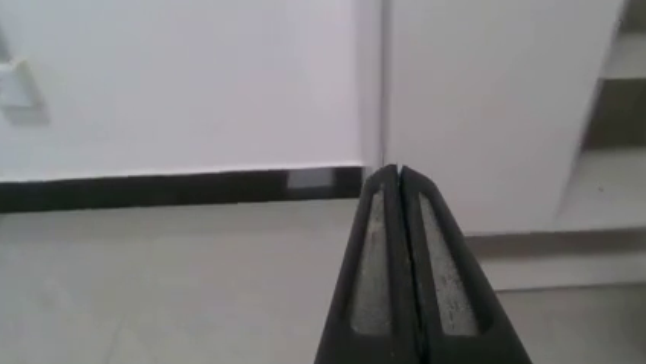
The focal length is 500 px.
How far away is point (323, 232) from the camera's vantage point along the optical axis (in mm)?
973

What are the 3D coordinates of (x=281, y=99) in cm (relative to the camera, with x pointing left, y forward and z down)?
(7.6, 92.6, -15.0)

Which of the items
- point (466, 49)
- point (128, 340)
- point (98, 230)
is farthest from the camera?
point (98, 230)

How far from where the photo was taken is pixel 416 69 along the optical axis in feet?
1.928

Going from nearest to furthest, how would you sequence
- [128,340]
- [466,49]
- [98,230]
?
[466,49], [128,340], [98,230]

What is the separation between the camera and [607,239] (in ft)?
2.786

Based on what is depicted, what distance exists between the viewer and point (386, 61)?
58.0cm

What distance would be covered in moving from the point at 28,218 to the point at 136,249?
25.8cm

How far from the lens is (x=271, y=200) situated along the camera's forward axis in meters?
1.046

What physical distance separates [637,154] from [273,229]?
69.3 cm

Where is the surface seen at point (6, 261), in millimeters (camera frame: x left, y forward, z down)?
(591, 959, 149)

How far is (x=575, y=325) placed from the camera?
78.9cm

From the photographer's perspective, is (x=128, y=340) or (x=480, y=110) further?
(x=128, y=340)

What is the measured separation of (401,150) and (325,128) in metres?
0.330

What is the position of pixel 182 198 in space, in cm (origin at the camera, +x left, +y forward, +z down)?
(28.7, 103.5, 3.5)

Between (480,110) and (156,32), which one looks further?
(156,32)

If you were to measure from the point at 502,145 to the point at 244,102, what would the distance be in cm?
48.2

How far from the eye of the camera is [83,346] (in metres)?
0.813

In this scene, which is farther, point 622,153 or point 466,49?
point 622,153

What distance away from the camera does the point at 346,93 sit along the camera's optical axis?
92.1 cm

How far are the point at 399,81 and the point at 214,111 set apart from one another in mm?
450

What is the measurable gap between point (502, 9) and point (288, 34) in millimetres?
407

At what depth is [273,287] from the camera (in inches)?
34.68
